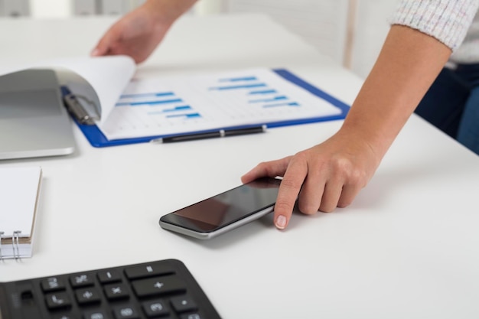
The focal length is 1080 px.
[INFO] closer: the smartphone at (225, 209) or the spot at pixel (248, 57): The smartphone at (225, 209)
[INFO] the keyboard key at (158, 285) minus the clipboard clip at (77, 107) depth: -35.2 centimetres
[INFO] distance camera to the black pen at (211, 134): 111.5 centimetres
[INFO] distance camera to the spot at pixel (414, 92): 101.9 centimetres
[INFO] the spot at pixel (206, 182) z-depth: 100.8 centimetres
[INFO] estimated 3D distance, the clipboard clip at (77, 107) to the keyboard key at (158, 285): 39.9 centimetres
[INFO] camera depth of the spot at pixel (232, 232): 92.0 centimetres
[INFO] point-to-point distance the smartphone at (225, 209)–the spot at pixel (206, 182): 8.9 centimetres
